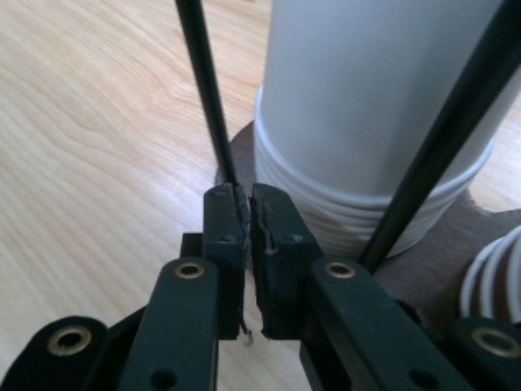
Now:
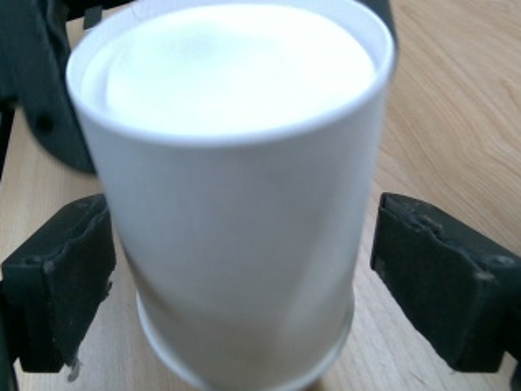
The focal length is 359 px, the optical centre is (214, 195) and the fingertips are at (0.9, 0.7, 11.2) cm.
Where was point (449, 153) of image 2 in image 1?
[144, 108]
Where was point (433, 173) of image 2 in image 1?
[134, 133]
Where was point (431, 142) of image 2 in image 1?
[127, 103]
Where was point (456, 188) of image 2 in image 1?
[154, 138]
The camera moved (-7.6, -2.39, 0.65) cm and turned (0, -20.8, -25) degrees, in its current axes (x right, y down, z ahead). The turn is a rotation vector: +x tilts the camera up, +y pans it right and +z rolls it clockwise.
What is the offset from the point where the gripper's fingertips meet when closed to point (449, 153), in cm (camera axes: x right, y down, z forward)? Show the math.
In image 1: (144, 108)
Lens distortion: small
Corrected for the turn = (144, 108) rotated by (0, 20.8, 25) degrees = (316, 114)
Disparity in x = 316 - 449 = -133 px
Pixels from centre = 316 - 214 = 102 px
Depth = (focal length · move right - pixels from centre · move ahead) / disparity = (359 · (-7.6) - 102 · 0.65) / (-133) = (-2728.4 - 66.3) / (-133) = -2794.7 / (-133) = 21.0 cm
Right of the camera ≈ 13.9 cm
Down from the camera ≈ -2.5 cm
From the fingertips = (right, down, depth) - fingertips = (13.9, -2.5, 21.0) - (0.9, 0.7, 11.2) = (13.0, -3.2, 9.8) cm
Would the fingertips close on that exact spot? no
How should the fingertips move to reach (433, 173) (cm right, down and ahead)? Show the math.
In image 1: (134, 133)
Lens distortion: small
Corrected for the turn = (134, 133) rotated by (0, 20.8, 25) degrees = (296, 133)
Disparity in x = 296 - 433 = -137 px
Pixels from centre = 296 - 214 = 82 px
Depth = (focal length · move right - pixels from centre · move ahead) / disparity = (359 · (-7.6) - 82 · 0.65) / (-137) = (-2728.4 - 53.3) / (-137) = -2781.7 / (-137) = 20.3 cm
Right of the camera = (x - centre x) · depth / focal length = (433 - 214) · 20.3 / 359 = 12.4 cm
Down from the camera = (y - centre y) · depth / focal length = (173 - 195) · 20.3 / 359 = -1.2 cm
From the fingertips = (right, down, depth) - fingertips = (12.4, -1.2, 20.3) - (0.9, 0.7, 11.2) = (11.5, -1.9, 9.1) cm
Would the fingertips close on that exact spot? no
